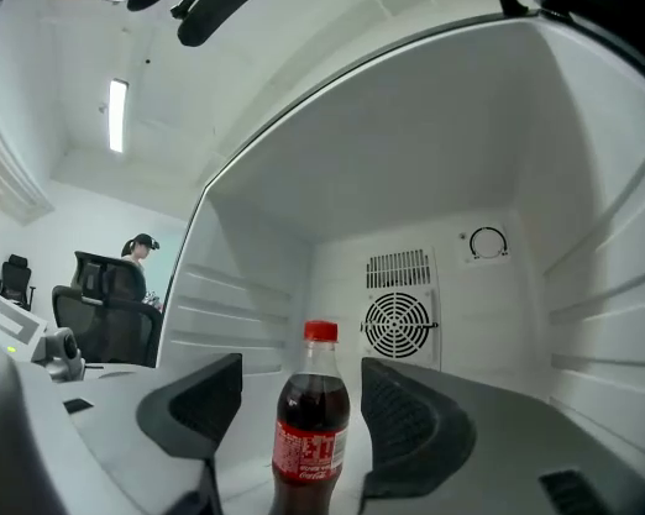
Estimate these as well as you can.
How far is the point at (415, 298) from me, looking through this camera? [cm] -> Somewhere near 22.4 cm.
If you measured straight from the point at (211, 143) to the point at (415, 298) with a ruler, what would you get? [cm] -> Straight line: 343.8 cm.
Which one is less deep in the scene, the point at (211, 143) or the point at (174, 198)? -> Closer: the point at (211, 143)
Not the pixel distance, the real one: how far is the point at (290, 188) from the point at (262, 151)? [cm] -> About 5.9 cm, straight-line.
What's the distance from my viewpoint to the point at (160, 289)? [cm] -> It's about 256.3 cm away.
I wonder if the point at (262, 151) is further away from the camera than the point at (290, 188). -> no
